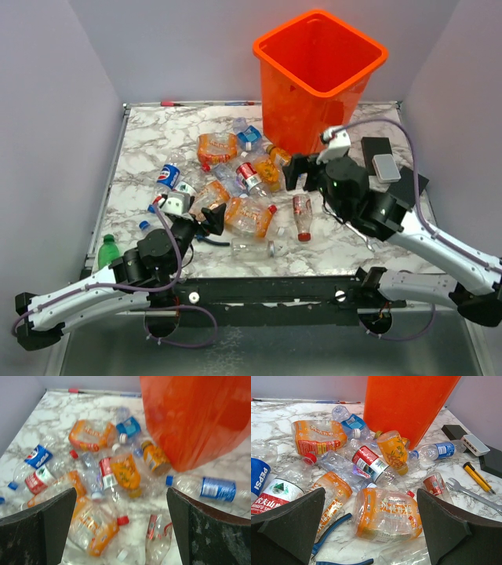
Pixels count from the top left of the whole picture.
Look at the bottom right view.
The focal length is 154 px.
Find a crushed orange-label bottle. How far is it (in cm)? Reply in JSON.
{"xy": [388, 513], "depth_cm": 32.6}
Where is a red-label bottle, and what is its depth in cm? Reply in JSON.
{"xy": [437, 486], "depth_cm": 41.9}
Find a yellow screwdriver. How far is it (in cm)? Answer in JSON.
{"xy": [476, 476], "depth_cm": 54.8}
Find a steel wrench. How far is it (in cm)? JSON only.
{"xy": [470, 494], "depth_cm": 50.0}
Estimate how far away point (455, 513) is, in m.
0.09
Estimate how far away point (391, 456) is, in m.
0.40
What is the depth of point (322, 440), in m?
0.43
